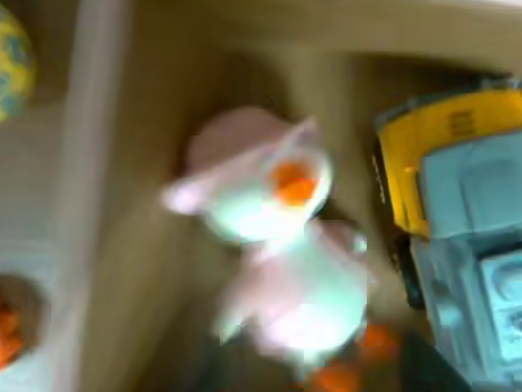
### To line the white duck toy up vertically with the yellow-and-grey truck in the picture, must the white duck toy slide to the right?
yes

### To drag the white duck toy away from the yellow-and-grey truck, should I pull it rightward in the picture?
no

